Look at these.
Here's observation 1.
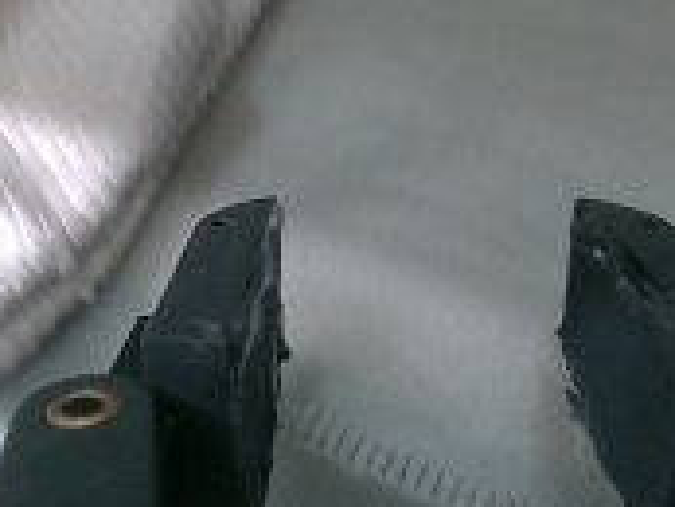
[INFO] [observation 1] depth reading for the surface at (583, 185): 13.0 cm
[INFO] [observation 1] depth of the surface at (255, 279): 8.3 cm
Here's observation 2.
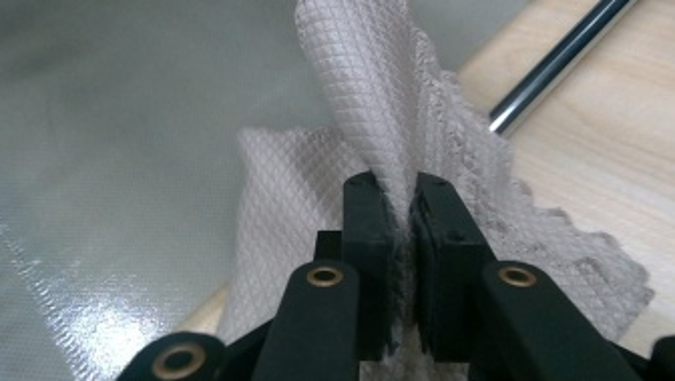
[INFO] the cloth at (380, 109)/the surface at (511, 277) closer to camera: the surface at (511, 277)
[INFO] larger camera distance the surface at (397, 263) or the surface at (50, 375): the surface at (50, 375)
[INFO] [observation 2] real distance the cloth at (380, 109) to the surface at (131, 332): 10.0 cm
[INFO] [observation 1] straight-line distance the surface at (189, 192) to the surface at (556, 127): 6.2 cm
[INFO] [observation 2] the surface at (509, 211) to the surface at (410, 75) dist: 4.6 cm
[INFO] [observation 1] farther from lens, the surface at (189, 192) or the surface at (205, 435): the surface at (189, 192)
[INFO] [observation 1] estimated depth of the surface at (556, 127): 14.1 cm
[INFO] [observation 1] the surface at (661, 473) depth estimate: 7.3 cm
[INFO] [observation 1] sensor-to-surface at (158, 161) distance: 14.1 cm
